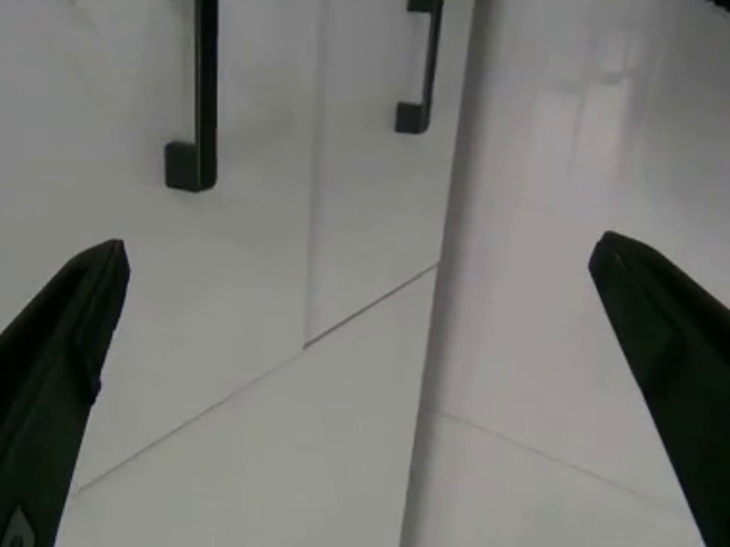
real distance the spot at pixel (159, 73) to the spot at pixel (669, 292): 22.5 centimetres
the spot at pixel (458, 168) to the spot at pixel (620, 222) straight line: 20.2 centimetres
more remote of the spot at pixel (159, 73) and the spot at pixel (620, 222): the spot at pixel (620, 222)
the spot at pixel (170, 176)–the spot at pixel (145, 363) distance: 9.2 centimetres
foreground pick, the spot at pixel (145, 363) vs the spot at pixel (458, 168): the spot at pixel (145, 363)
